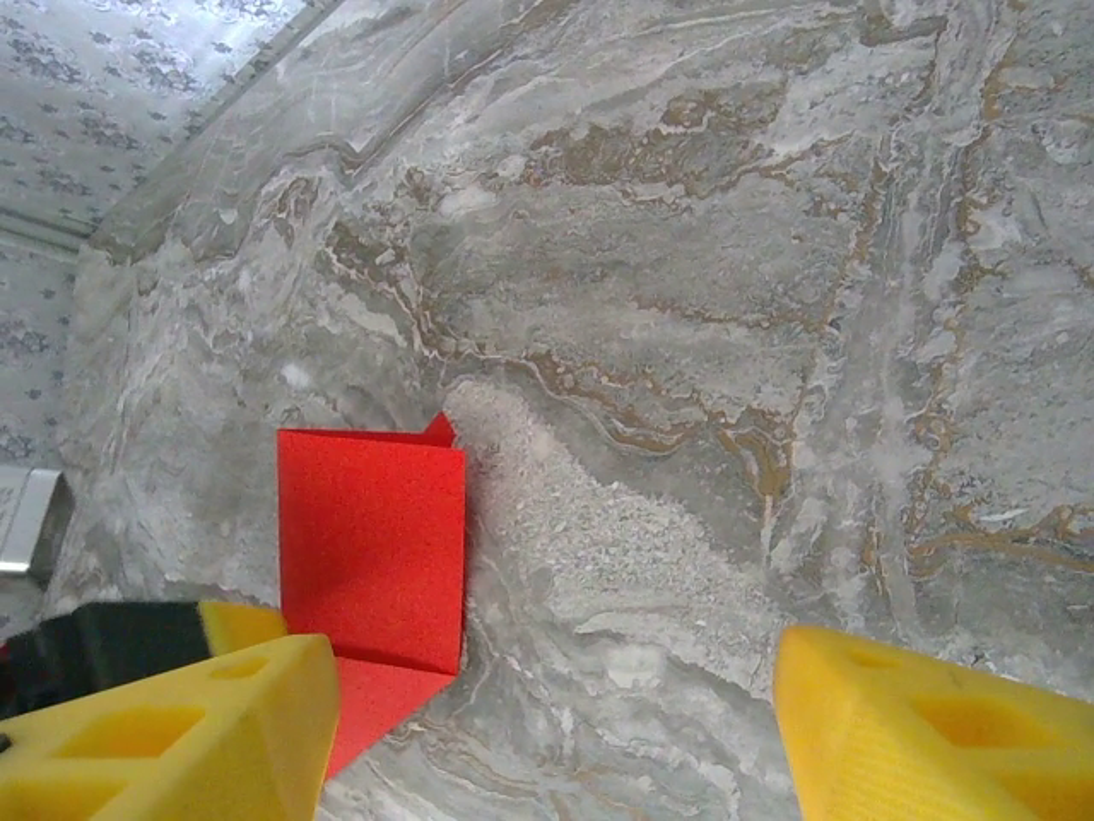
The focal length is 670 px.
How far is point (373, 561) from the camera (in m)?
0.288
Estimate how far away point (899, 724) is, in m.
0.065
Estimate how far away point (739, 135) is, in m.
0.243
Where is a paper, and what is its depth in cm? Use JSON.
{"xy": [368, 539], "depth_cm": 28.8}
